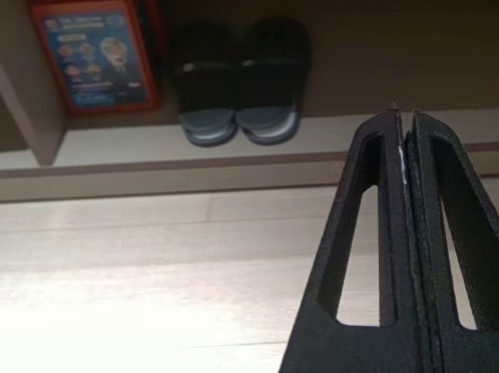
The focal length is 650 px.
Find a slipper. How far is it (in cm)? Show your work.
Position in the image: (280, 49)
Opposite edges: (239, 75), (305, 86)
Size in the image = √((305 − 239)² + (86 − 75)²) = 67 px
Real size ≈ 10.2 cm
Depth = focal length × real size ÷ size in the image = 650 × 10.2 ÷ 67 = 99.0 cm
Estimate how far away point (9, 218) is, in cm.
95.3
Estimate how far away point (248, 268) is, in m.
0.886
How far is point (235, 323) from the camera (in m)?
0.829
